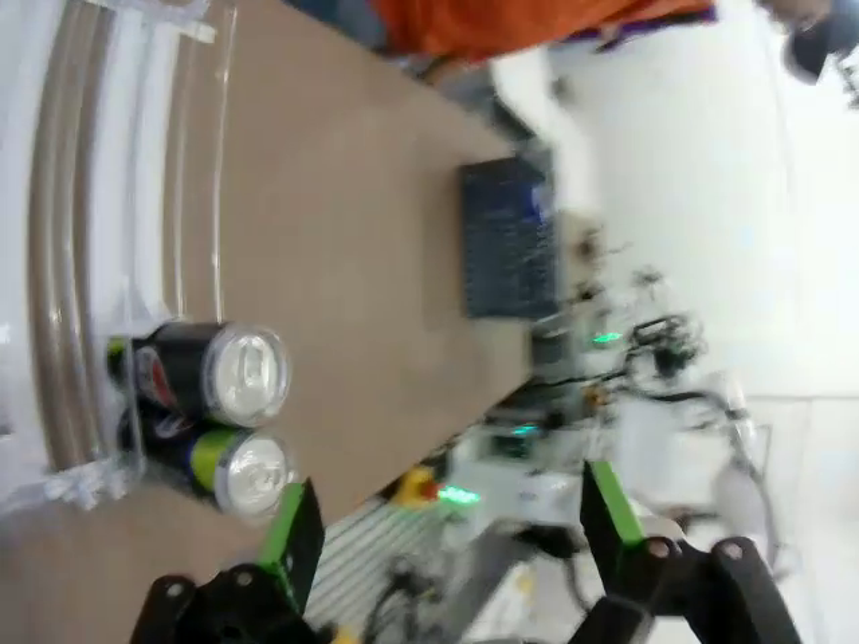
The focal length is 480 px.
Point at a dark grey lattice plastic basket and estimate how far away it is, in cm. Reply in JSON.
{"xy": [509, 242], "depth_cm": 81.0}
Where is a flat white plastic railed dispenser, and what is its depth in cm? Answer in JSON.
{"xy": [128, 201], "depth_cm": 29.8}
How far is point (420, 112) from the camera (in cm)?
69.6
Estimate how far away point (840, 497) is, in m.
3.323
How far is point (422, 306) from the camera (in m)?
0.715
